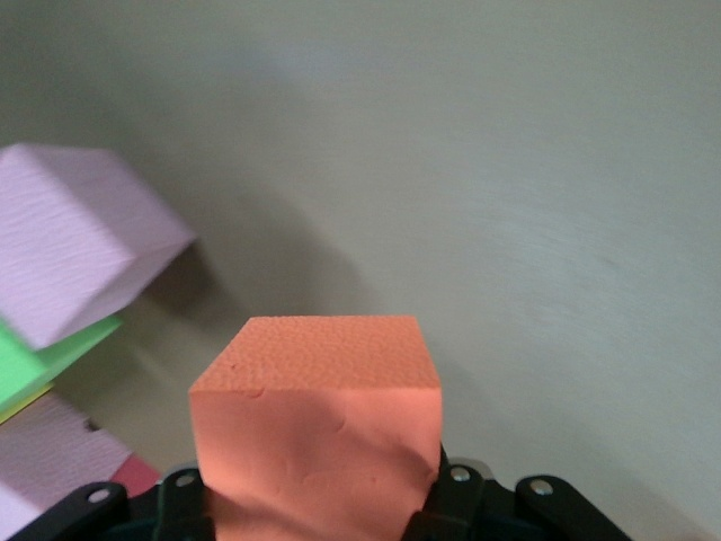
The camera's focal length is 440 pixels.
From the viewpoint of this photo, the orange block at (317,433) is 103 mm away.
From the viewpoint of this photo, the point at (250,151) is 220 mm away.
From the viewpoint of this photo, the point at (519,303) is 234 mm away.
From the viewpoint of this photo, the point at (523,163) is 217 mm away.
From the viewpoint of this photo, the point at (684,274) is 228 mm away.
